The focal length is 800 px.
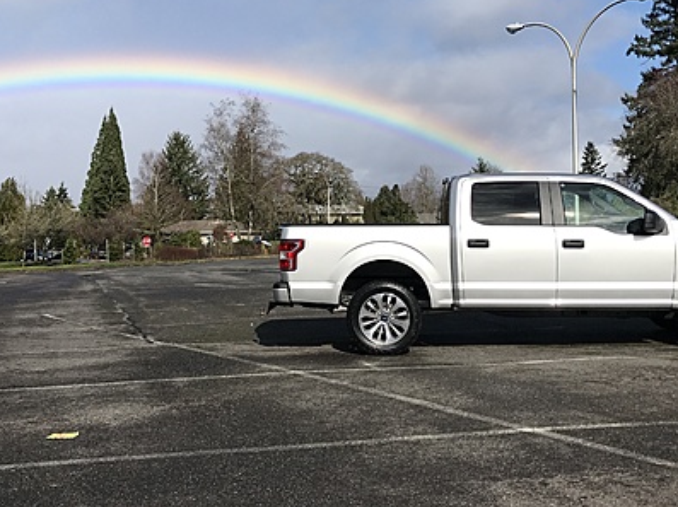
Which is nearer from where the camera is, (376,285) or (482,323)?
(376,285)

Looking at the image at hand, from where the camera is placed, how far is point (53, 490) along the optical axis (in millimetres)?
4779

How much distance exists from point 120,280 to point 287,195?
38385 mm

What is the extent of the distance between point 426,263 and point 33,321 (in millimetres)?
8104

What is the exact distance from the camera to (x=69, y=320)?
47.4 feet

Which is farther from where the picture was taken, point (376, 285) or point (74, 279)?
point (74, 279)

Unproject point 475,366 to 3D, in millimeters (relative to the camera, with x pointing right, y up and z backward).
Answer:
(1426, -1168, -8484)

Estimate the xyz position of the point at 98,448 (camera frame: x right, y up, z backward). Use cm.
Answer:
(-166, -134, -567)

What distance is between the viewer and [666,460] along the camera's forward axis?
5085mm

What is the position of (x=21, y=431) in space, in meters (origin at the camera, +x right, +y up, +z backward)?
(-2.41, -1.34, -6.22)

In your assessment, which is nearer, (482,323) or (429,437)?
(429,437)

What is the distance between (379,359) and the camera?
9101 mm

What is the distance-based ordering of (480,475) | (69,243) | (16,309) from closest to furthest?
1. (480,475)
2. (16,309)
3. (69,243)

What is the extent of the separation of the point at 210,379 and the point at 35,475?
3026 millimetres

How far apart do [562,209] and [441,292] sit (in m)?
1.68

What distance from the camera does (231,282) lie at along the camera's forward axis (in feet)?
78.9

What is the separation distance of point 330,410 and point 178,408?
4.18ft

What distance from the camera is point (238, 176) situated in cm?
6333

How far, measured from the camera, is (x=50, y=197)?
64.0 metres

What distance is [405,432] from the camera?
19.2ft

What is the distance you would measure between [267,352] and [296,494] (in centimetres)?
525

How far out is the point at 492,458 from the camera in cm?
519

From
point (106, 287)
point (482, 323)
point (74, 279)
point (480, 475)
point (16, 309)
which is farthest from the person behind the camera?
point (74, 279)
